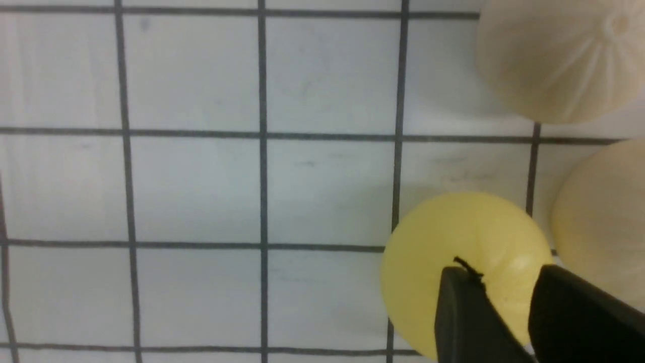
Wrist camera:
For this image, is the camera closer to the surface at <87, 34> or not, when compared with the yellow bun at <453, 237>?
no
For this image, is the camera closer to the surface at <519, 61> or not, when compared with the surface at <538, 312>?
no
For this image, is the camera closer to the surface at <423, 258> or not, when compared with the surface at <9, 264>?
yes
For this image, is the camera closer to the surface at <585, 191> or not, when compared with the cream buns at <554, 61>?
no
